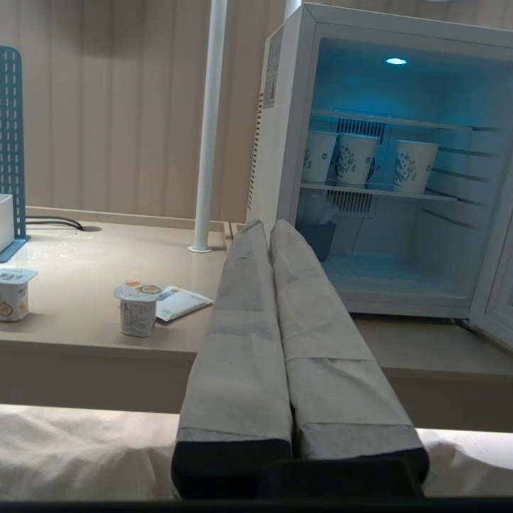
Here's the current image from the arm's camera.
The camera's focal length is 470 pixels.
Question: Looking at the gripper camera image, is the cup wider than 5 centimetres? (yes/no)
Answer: yes

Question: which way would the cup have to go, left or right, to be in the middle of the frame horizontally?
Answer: left

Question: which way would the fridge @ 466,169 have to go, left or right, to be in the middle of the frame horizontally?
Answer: left

